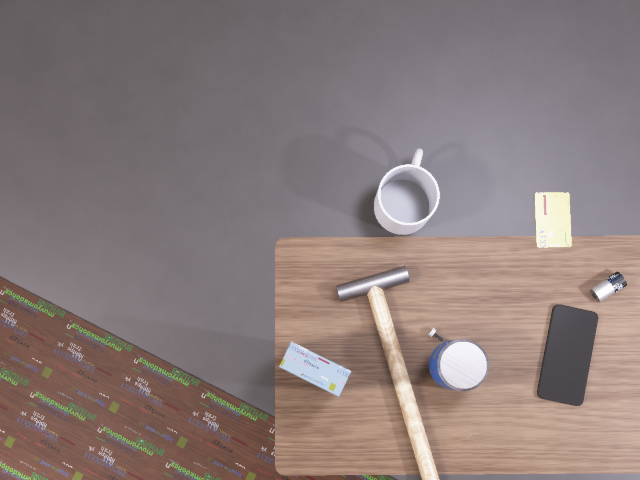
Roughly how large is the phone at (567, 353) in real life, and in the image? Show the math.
Physical size ≈ 14.6 cm
Endpoints: (559, 402), (576, 308)
Apparent size = sqrt((576 - 559)^2 + (402 - 308)^2) = 96 px
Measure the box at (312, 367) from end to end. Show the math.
Physical size ≈ 8.9 cm
Endpoints: (285, 354), (344, 383)
Apparent size = sqrt((344 - 285)^2 + (383 - 354)^2) = 66 px
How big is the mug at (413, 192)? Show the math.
Physical size ≈ 10.6 cm
Endpoints: (378, 220), (433, 177)
Apparent size = sqrt((433 - 378)^2 + (220 - 177)^2) = 70 px
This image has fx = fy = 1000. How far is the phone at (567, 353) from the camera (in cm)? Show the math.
Depth = focal length * physical size / apparent size = 1000 * 14.6 / 96 = 152.1 cm
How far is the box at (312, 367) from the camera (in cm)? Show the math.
Depth = focal length * physical size / apparent size = 1000 * 8.9 / 66 = 134.8 cm
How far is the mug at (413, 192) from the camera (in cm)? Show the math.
Depth = focal length * physical size / apparent size = 1000 * 10.6 / 70 = 151.4 cm
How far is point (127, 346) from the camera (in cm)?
225.1
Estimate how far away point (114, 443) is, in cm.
222.4
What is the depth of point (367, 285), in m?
1.51
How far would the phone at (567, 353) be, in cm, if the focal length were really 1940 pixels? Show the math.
Depth = focal length * physical size / apparent size = 1940 * 14.6 / 96 = 295.0 cm
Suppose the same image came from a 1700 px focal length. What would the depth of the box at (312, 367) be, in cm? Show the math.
Depth = focal length * physical size / apparent size = 1700 * 8.9 / 66 = 229.2 cm
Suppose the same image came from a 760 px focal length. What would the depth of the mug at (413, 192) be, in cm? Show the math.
Depth = focal length * physical size / apparent size = 760 * 10.6 / 70 = 115.1 cm
